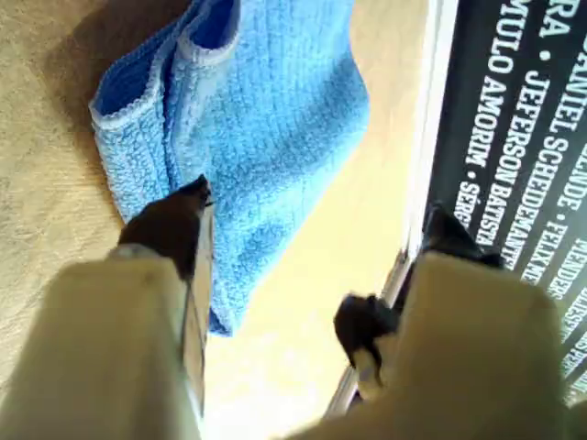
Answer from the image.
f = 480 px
depth reading for the point at x=305, y=127 = 24.6 cm.
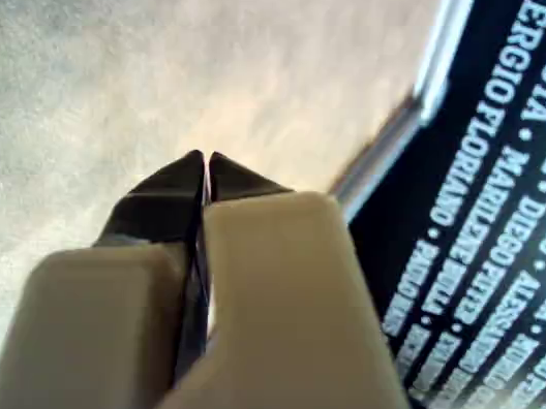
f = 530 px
depth reading for the point at x=506, y=119 = 59.5 cm.
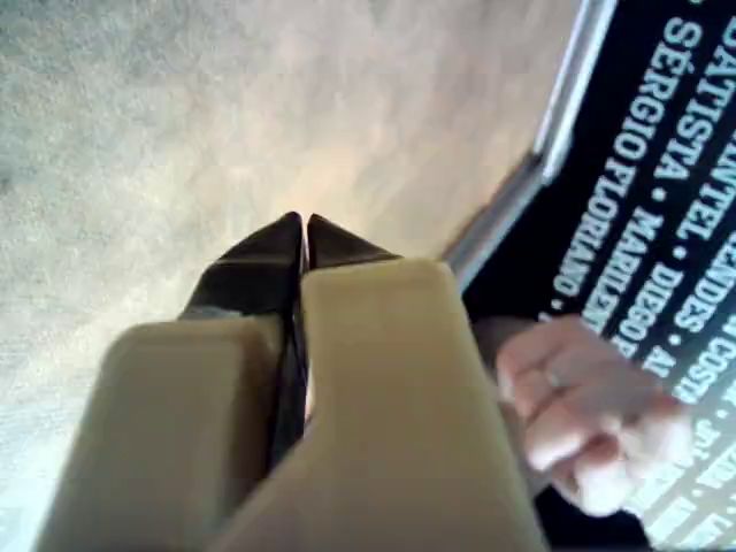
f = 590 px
depth reading for the point at x=650, y=85 = 53.3 cm.
